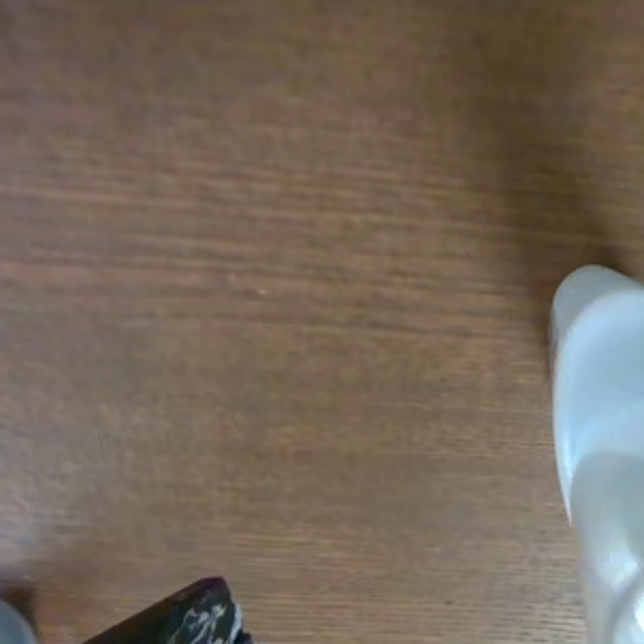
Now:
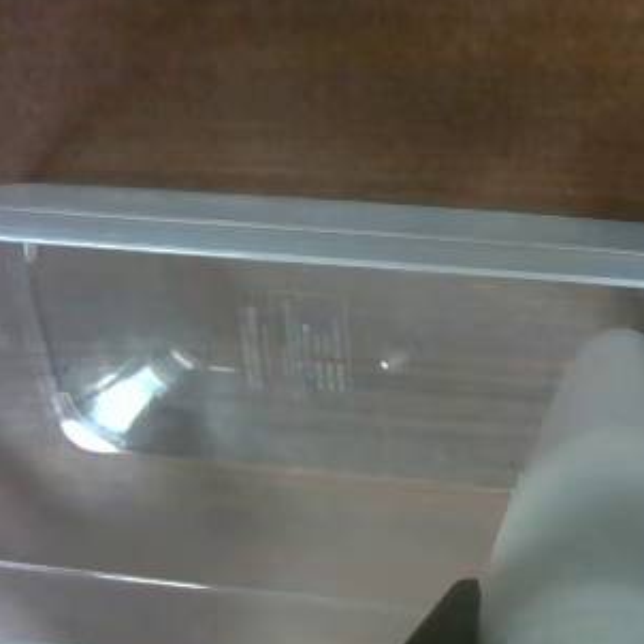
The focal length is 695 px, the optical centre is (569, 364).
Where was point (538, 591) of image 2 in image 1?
moved
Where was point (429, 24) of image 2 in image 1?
out of view
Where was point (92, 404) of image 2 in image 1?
out of view
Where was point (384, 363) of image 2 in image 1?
out of view
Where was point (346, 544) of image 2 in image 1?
out of view
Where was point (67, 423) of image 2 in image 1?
out of view
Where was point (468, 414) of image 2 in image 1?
out of view
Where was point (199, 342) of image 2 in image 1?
out of view
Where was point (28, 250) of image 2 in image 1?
out of view
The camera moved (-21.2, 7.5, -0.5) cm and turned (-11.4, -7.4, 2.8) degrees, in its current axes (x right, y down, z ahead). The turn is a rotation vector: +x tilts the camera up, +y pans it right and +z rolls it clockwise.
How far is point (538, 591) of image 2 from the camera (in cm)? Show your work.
Match in image 1: it moved, so can't triangulate
Depth by eye ≈ 8.4 cm
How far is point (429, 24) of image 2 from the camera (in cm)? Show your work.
Match in image 1: out of view, so can't triangulate
Depth by eye ≈ 22.4 cm
